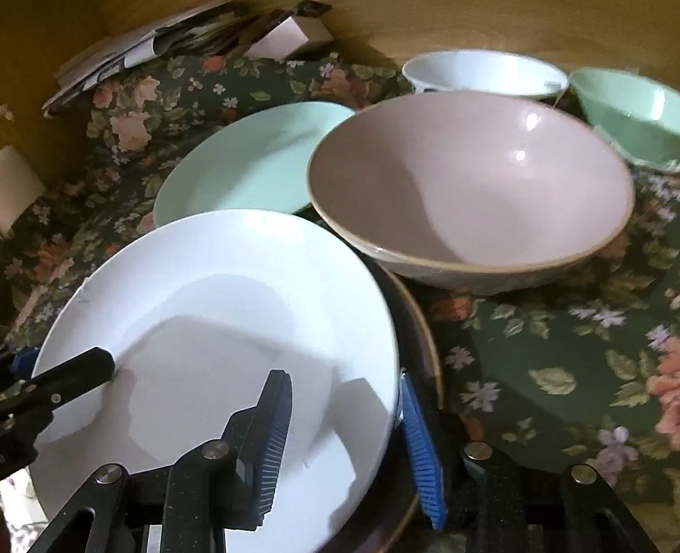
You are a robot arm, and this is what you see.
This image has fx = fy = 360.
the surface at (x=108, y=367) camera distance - 6 inches
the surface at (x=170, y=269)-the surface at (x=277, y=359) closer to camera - The surface at (x=277, y=359)
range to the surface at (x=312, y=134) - 12 inches
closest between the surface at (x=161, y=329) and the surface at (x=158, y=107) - The surface at (x=161, y=329)
